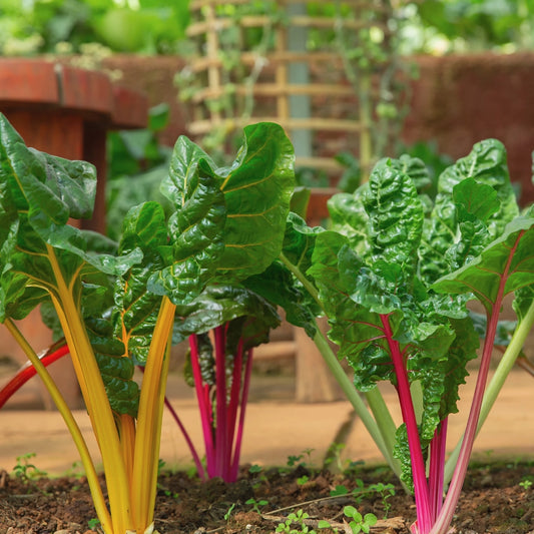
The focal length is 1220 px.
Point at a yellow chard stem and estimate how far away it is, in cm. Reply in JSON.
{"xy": [151, 419], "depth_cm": 122.2}
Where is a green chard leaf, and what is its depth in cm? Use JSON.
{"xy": [189, 227], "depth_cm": 116.5}
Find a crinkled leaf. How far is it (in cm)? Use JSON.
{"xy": [137, 279], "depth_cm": 123.7}
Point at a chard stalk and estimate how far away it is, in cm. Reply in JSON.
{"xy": [476, 403], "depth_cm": 122.2}
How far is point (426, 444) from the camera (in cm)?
124.7
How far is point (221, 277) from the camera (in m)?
1.256
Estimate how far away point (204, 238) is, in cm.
115.6
